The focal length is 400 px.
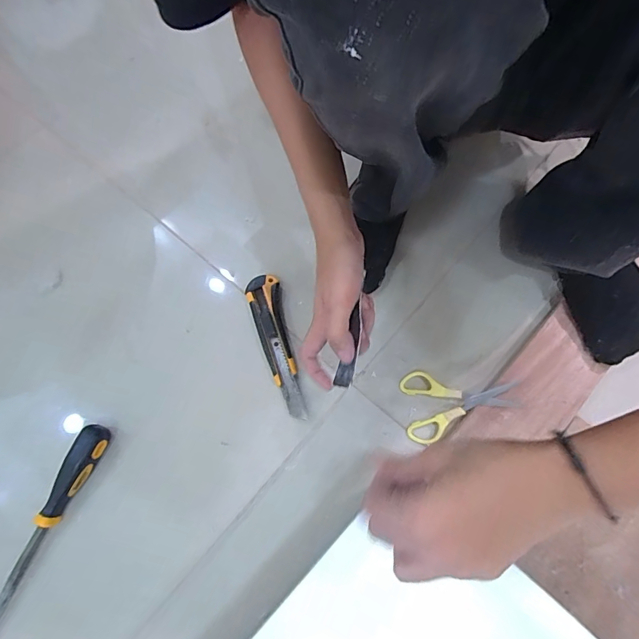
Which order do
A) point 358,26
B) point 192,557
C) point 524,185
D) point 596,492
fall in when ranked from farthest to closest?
point 524,185, point 192,557, point 596,492, point 358,26

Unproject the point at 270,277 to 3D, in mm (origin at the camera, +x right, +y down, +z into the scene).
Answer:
(-59, -50, 490)

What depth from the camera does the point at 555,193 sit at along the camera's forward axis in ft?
1.309

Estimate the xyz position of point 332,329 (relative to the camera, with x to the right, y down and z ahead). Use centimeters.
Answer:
(1.1, 0.9, 32.6)

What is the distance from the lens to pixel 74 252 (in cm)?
52.9

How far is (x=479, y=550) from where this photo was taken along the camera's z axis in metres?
0.229

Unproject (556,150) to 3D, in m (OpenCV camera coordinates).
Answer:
(0.334, -0.236, 0.564)

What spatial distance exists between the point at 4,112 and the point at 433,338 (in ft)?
4.018

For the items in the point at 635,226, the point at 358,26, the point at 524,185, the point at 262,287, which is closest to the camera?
the point at 358,26

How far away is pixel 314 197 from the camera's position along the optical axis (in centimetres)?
34.0

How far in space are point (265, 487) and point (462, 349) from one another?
0.273 metres

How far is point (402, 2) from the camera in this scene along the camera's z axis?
146mm

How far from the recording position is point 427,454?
264 millimetres

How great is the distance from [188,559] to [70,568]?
0.381 ft

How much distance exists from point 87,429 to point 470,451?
0.391 metres

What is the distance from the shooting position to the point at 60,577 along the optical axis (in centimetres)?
40.1

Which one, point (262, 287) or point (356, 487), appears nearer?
point (356, 487)

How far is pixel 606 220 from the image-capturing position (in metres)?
0.313

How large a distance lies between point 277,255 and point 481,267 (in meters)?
0.261

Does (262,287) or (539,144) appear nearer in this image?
(262,287)

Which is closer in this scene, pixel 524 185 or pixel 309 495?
pixel 309 495

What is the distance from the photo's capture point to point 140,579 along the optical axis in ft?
1.322

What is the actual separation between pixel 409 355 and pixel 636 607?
12.46 inches
